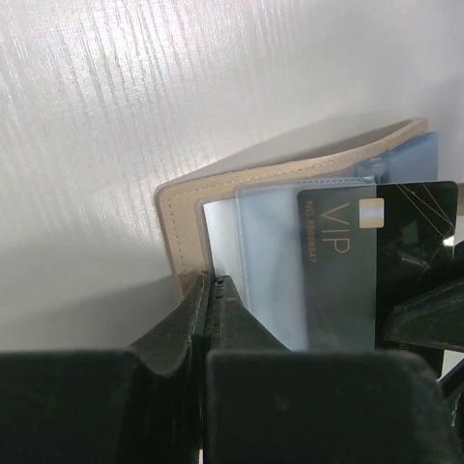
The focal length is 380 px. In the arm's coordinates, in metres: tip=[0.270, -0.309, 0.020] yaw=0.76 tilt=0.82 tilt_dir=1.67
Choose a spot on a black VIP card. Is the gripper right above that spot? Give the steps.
Black VIP card: pixel (369, 250)
Going straight down, the gripper lands at: (209, 279)
Offset right in the image ≈ 0.044 m
Offset up in the image ≈ 0.016 m
Image right, in the arm's axes = (cos(yaw), sin(yaw)) = (cos(0.76), sin(0.76)) = (0.725, 0.689)
Image up, in the arm's axes = (-sin(yaw), cos(yaw)) = (-0.689, 0.725)
Move = offset right × image right + offset up × image up = 0.044 × (0.725, 0.689) + 0.016 × (-0.689, 0.725) = (0.021, 0.042) m
Goal = tip + move = (0.270, -0.309) + (0.021, 0.042) = (0.291, -0.267) m
Distance to move = √(0.021² + 0.042²) = 0.047 m
Lined up (within 0.02 m)? 0.047 ≥ 0.02, so no
